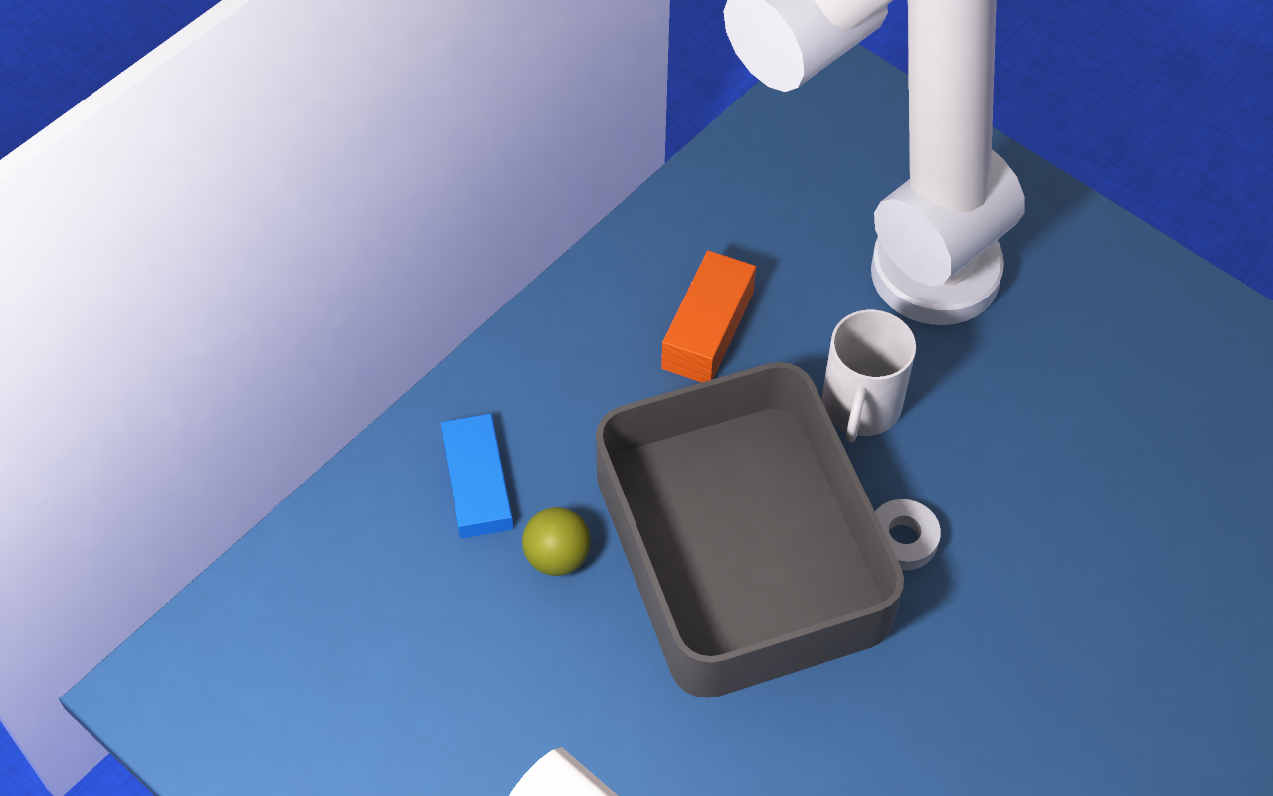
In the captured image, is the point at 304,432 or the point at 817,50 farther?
the point at 304,432

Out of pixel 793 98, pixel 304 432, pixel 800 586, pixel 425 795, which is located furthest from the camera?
pixel 304 432

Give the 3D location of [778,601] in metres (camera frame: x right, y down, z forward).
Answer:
(0.138, 0.198, 1.849)

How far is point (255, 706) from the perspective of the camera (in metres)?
1.788

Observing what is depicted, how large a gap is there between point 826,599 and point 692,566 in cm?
13.5

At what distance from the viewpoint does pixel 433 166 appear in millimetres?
2260

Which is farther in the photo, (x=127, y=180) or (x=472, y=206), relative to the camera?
(x=472, y=206)

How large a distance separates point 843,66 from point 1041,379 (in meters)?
0.477

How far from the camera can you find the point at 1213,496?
6.303ft

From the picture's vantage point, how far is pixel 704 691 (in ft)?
5.853

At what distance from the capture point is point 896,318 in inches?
75.09

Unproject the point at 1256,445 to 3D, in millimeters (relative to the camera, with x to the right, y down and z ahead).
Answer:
(639, 49, 1954)

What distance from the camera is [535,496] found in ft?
6.281

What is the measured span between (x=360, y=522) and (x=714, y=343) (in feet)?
1.326

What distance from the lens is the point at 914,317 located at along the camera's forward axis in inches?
79.81

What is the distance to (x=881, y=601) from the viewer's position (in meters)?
1.850

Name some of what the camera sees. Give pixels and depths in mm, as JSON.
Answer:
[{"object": "ball", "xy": [556, 541], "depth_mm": 1815}]

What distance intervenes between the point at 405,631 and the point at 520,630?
111 mm
